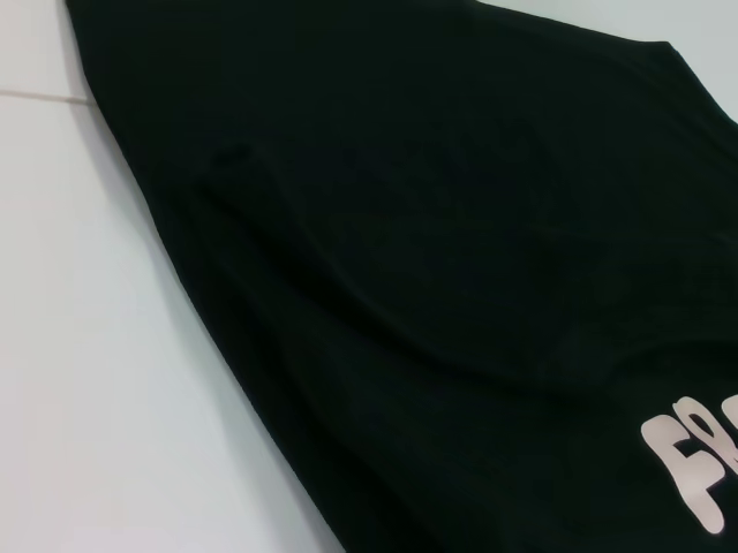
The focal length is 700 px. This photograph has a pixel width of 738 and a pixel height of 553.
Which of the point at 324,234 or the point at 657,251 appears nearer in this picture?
the point at 324,234

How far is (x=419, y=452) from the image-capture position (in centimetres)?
23.8

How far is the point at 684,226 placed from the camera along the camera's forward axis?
0.432m

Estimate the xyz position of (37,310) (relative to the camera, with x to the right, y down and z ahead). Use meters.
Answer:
(-0.106, 0.010, 0.232)

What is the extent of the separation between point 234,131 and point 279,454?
6.34 inches

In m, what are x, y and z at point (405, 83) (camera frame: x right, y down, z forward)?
(0.026, -0.117, 0.417)

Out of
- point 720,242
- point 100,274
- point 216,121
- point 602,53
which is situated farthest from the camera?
point 602,53

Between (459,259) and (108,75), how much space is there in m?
0.179

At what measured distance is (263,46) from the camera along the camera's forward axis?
15.02 inches

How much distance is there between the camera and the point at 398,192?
0.351 m

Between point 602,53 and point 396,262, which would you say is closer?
point 396,262

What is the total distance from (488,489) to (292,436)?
0.232 ft

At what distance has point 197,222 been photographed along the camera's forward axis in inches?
10.77

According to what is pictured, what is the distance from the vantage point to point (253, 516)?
8.22 inches

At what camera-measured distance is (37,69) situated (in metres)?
0.306

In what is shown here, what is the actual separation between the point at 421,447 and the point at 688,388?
0.511 feet

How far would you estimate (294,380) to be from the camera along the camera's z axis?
0.783ft

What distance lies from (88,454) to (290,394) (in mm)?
66

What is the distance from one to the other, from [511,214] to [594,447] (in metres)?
0.137

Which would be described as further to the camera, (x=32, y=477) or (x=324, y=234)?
(x=324, y=234)

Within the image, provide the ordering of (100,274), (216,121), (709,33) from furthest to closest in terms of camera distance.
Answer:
1. (709,33)
2. (216,121)
3. (100,274)

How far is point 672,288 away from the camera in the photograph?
377 mm

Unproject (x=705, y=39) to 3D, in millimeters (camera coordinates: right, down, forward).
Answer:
(350, -245, 722)
